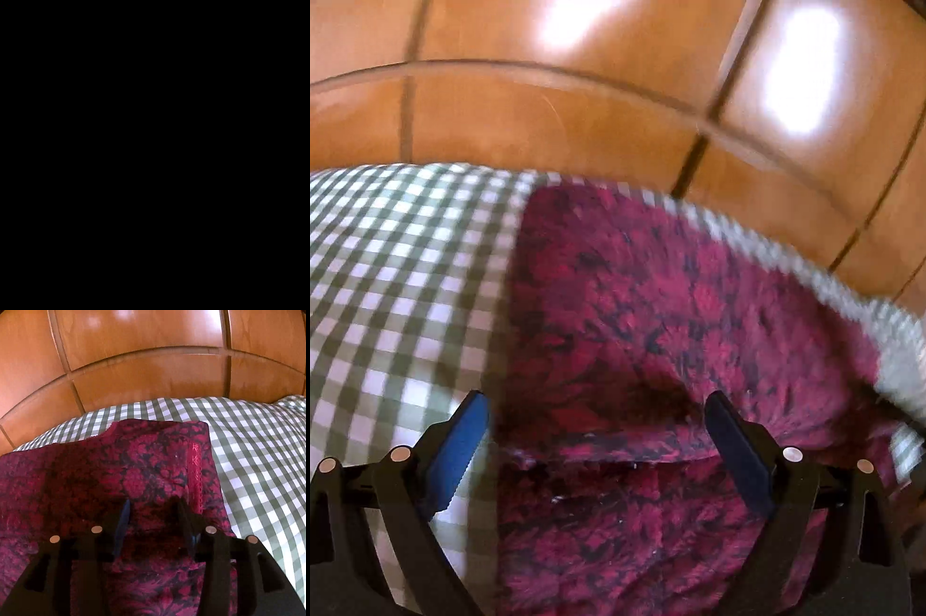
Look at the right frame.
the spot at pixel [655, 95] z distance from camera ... 285 mm
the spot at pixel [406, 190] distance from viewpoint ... 227 mm
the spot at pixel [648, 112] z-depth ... 301 mm
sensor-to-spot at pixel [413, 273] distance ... 183 mm
